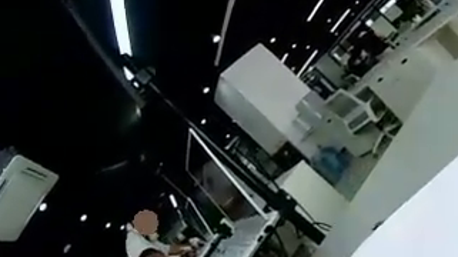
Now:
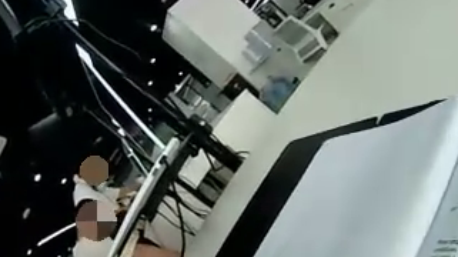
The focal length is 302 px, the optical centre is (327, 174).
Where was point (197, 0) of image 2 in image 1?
[249, 67]
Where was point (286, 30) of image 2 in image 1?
[336, 102]
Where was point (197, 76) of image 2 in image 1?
[246, 140]
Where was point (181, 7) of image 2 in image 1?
[233, 73]
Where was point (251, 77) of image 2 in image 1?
[301, 146]
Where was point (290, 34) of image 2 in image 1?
[340, 107]
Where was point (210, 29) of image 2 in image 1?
[261, 96]
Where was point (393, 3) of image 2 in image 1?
[450, 99]
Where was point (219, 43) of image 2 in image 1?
[269, 110]
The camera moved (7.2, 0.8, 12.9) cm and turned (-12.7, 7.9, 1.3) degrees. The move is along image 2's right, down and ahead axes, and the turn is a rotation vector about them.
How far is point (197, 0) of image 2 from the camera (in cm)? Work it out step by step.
Same point in image 1: (249, 67)
Lens distortion: too large to triangulate
Estimated depth ≈ 378.2 cm
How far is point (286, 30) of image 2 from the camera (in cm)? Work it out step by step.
Same point in image 1: (336, 102)
Lens distortion: too large to triangulate
Estimated depth ≈ 303.3 cm
